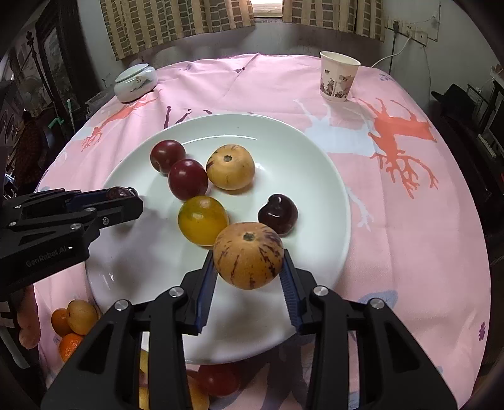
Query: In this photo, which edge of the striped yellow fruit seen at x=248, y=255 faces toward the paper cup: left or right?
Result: right
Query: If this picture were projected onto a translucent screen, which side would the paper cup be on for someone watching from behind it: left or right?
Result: left
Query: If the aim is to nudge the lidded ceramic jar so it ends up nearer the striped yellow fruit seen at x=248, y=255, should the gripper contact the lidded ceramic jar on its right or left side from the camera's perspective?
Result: left
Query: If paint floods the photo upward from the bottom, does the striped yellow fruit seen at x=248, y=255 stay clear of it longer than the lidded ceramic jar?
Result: no
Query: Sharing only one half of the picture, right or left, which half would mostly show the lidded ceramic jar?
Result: left
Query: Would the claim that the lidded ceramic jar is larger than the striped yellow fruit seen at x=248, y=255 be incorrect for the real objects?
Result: no
